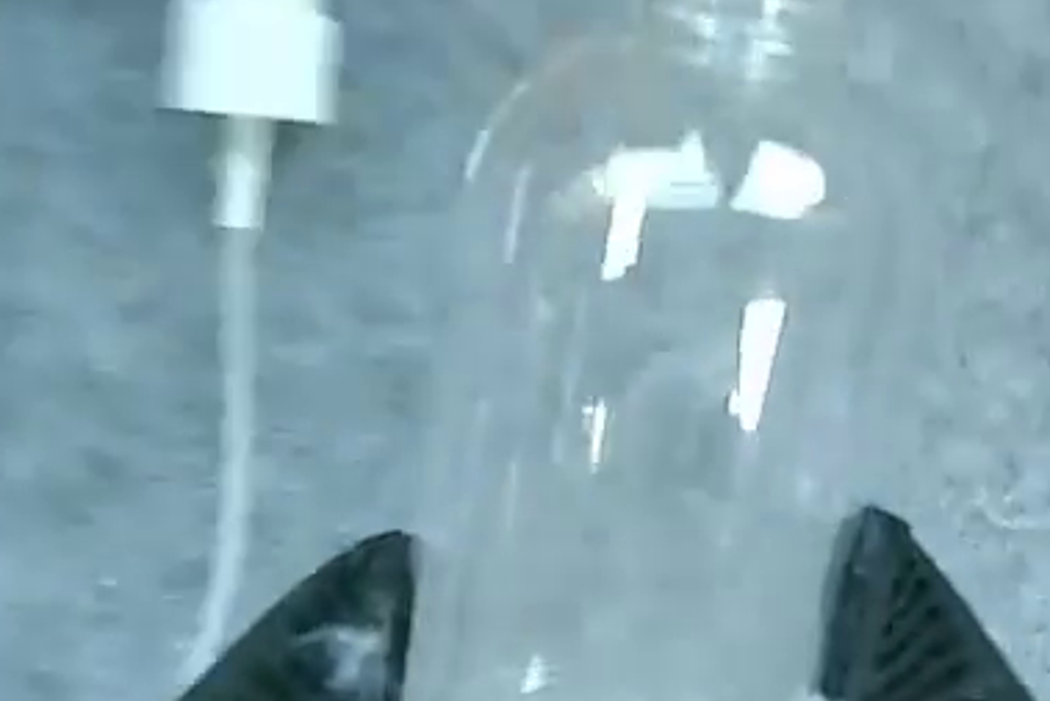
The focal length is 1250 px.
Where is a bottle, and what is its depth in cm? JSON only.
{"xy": [666, 356], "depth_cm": 17.2}
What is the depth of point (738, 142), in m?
0.17
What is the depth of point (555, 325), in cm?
17.3
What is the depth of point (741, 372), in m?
0.17
